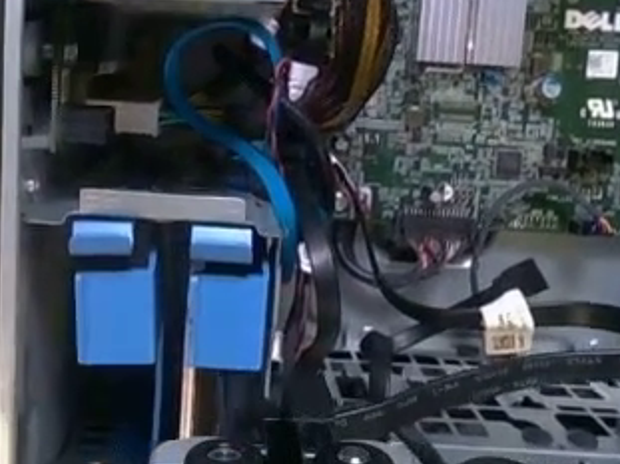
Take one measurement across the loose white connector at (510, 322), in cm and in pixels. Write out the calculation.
Actual span ~ 2.0 cm
Endpoints: (480, 325), (532, 320)
Apparent span = sqrt((532 - 480)**2 + (325 - 320)**2) = 52 px
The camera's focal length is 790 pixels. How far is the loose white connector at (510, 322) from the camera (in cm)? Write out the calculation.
Distance from the camera = focal length * actual span / apparent span = 790 * 2.0 / 52 = 30.4 cm
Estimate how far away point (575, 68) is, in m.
0.333
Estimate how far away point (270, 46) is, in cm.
25.1
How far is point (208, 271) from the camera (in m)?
0.211
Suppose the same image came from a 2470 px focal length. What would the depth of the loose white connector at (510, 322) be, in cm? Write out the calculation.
Distance from the camera = focal length * actual span / apparent span = 2470 * 2.0 / 52 = 95.0 cm
